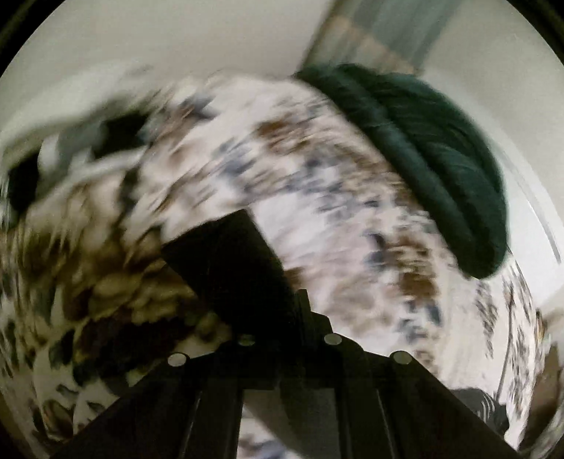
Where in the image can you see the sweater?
(229, 265)

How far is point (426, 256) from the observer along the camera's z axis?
1.197ft

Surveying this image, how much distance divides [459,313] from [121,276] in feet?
1.771

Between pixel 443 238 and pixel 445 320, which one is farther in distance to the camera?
pixel 443 238

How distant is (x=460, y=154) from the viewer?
0.440m

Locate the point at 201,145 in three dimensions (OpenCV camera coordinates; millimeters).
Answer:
(-120, -126, 307)

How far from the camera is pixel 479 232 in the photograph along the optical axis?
365 mm

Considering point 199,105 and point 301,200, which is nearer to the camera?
point 301,200

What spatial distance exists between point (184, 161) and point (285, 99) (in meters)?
0.347

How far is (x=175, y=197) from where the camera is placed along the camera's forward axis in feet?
0.803

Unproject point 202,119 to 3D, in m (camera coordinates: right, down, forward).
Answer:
(-0.138, -0.191, 0.341)

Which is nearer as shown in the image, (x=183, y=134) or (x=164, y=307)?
(x=164, y=307)

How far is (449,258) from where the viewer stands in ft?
1.313

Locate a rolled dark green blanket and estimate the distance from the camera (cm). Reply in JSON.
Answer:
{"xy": [431, 159], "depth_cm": 45.4}

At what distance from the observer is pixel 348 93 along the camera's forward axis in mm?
544

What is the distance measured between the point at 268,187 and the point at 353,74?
1.998ft

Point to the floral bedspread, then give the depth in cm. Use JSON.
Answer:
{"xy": [321, 193], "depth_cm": 33.7}

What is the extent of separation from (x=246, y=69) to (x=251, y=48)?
9.6 cm

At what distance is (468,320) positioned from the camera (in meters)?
0.322

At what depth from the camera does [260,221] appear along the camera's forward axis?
0.269 meters
